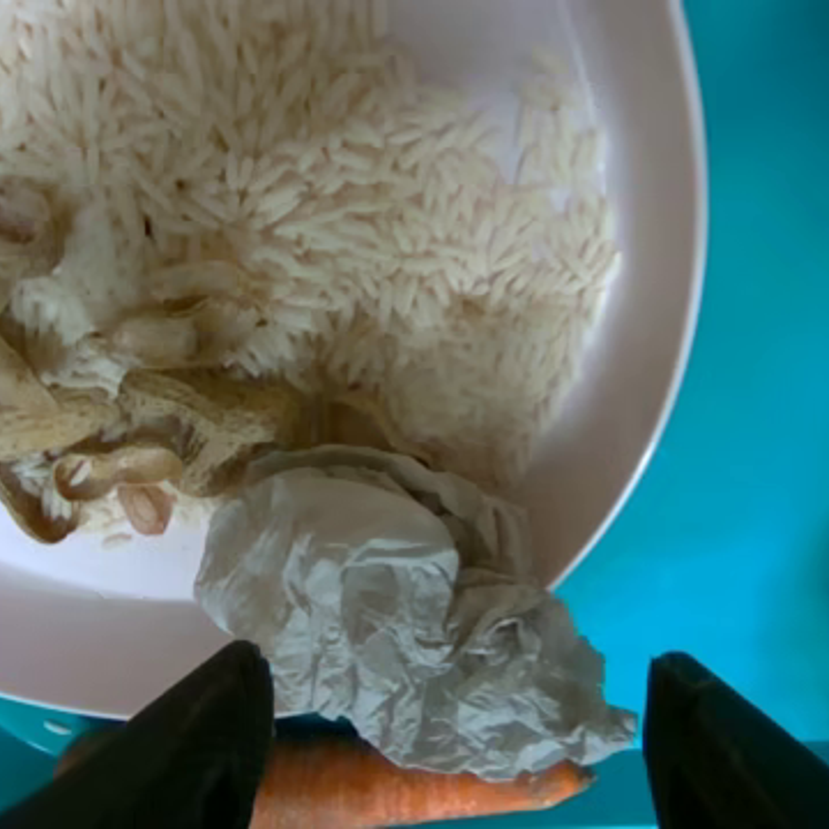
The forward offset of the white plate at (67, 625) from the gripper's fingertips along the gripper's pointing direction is five centimetres.
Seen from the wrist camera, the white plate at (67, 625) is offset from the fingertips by eight centimetres to the left.
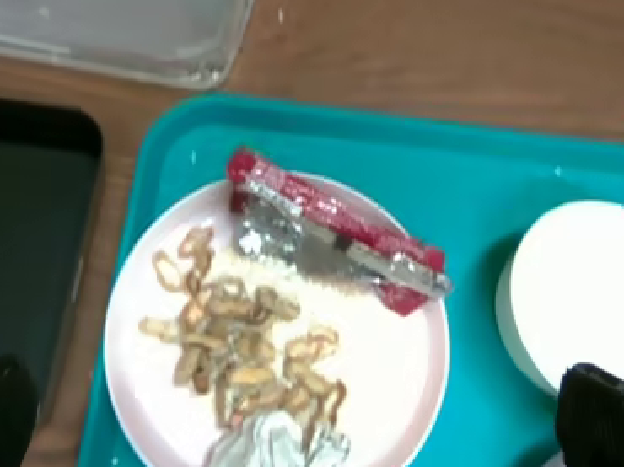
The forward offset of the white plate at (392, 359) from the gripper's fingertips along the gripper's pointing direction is seventeen centimetres.
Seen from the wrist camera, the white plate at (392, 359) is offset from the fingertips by five centimetres to the right.
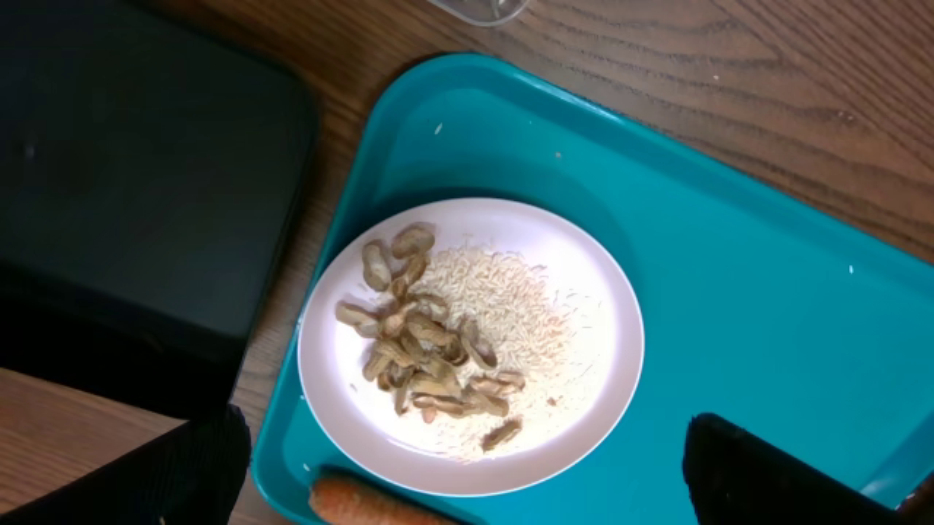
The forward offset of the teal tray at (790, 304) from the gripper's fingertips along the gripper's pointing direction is seventeen centimetres.
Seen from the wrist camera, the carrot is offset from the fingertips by seven centimetres to the left.
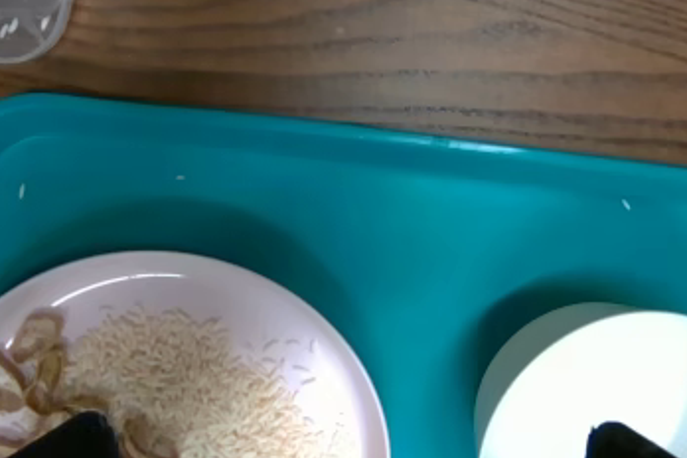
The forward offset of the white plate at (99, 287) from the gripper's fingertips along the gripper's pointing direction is fourteen centimetres.
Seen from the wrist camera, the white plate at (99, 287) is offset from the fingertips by ten centimetres to the left.
